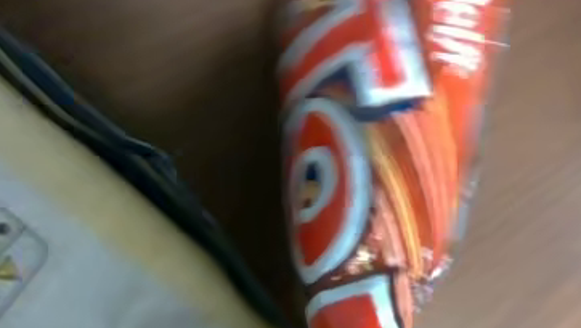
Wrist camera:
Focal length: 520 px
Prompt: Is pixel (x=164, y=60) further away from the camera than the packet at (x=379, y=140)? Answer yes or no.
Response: yes

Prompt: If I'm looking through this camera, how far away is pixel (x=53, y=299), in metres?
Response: 0.076 m

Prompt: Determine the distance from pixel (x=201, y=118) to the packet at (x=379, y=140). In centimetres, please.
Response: 4.5 cm

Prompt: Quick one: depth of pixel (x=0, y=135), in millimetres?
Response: 79 mm

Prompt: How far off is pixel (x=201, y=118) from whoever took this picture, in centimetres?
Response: 11.1 cm

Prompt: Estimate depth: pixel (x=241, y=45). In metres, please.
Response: 0.115 m

